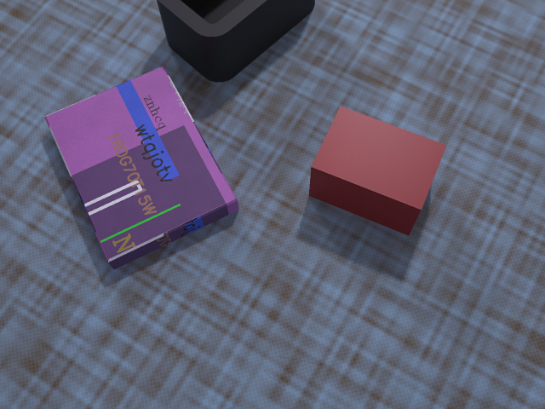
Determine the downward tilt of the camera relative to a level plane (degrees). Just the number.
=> 66
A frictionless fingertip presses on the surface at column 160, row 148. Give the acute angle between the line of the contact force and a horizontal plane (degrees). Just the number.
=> 90
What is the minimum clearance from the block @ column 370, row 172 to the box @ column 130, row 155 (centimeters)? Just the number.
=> 3.5
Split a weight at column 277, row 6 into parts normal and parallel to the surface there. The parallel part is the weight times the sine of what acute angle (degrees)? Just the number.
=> 90
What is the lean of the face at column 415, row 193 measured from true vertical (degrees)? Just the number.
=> 90
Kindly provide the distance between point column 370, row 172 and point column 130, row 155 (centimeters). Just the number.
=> 11.6
